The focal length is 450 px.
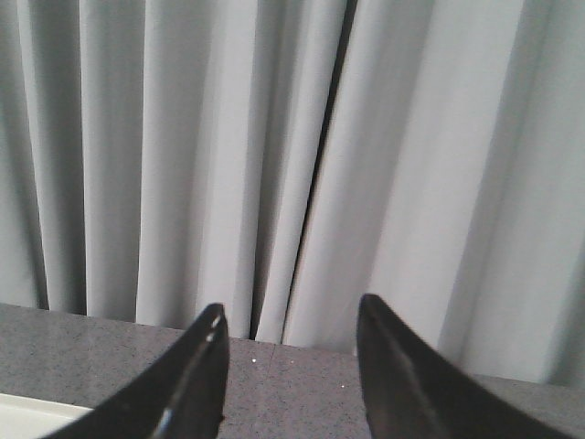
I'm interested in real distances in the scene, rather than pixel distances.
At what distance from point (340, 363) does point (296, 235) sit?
0.674 ft

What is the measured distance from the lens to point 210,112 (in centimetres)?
64.7

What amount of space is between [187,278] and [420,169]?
403 mm

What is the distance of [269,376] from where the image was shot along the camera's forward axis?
25.00 inches

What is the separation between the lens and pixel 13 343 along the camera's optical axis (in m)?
0.65

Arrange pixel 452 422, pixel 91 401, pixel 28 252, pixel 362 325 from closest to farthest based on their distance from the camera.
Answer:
pixel 452 422 < pixel 362 325 < pixel 91 401 < pixel 28 252

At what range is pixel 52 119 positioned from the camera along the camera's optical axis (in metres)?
0.67

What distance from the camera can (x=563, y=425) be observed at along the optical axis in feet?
1.97

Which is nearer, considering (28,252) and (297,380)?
(297,380)

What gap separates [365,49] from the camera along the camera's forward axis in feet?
1.91

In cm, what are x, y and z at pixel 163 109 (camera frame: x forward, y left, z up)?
(63.2, 17.7, 13.9)

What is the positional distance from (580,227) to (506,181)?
0.11 metres

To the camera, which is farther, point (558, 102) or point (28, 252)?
point (28, 252)

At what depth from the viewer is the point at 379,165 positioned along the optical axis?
65.5 cm

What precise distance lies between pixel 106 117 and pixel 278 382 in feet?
1.48

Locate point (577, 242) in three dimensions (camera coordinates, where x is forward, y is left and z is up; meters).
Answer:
(0.630, -0.399, -0.047)

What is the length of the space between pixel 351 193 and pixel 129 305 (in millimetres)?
424

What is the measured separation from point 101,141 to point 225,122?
0.626 ft

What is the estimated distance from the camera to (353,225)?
26.36 inches

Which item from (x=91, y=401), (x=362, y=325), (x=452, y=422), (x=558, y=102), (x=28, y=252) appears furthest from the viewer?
(x=28, y=252)

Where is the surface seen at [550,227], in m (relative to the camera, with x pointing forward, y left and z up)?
(0.643, -0.369, -0.026)

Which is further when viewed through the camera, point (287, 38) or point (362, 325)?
point (287, 38)

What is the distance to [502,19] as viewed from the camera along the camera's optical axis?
55.7 cm
